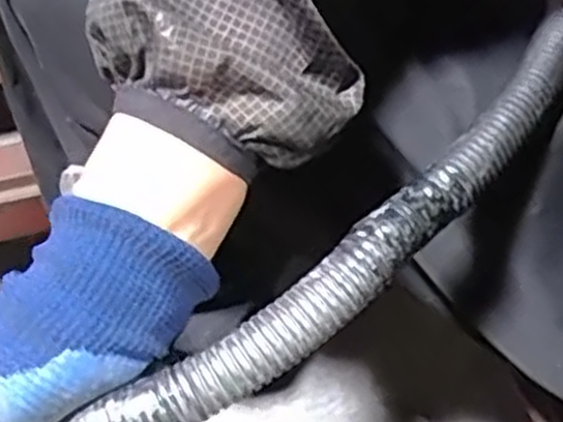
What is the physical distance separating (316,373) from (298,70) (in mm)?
465

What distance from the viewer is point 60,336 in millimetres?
254

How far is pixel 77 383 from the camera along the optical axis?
25.7 centimetres

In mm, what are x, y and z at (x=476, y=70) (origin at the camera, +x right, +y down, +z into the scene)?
(83, -60, 361)

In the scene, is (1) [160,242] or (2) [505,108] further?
(2) [505,108]

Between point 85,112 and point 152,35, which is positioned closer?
point 152,35

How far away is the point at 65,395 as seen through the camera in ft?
0.838

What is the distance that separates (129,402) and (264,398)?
0.451 m

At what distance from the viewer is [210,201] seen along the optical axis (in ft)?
0.945

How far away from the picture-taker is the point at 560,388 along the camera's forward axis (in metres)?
0.373

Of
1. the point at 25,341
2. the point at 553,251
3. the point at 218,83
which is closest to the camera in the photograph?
the point at 25,341

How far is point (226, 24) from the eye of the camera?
0.949 ft

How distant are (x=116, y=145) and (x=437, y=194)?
113mm

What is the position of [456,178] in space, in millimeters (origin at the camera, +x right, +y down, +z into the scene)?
(61, -12, 298)

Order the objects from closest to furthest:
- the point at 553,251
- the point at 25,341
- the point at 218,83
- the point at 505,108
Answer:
the point at 25,341
the point at 218,83
the point at 505,108
the point at 553,251

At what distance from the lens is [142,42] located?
0.907ft

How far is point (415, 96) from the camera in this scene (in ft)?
1.185

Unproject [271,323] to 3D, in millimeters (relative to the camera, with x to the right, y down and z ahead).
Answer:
(-3, 36, 270)

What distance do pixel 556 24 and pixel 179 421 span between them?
227 millimetres

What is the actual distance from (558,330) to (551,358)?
0.042 feet

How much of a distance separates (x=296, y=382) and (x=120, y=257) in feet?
1.558

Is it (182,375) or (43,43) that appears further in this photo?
(43,43)

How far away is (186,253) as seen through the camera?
0.277 m
